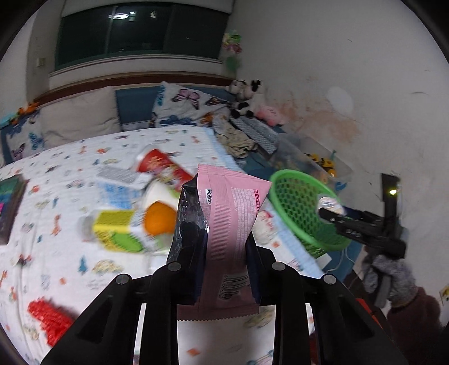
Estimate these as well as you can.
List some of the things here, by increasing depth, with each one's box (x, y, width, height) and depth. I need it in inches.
orange fruit: [144, 201, 33, 35]; 7.4 in
green plastic basket: [269, 170, 81, 88]; 20.8 in
clear plastic box: [269, 133, 84, 61]; 34.9 in
butterfly print pillow: [150, 82, 80, 45]; 41.9 in
pink plush toy: [255, 105, 31, 22]; 46.0 in
panda plush toy: [231, 80, 34, 39]; 48.6 in

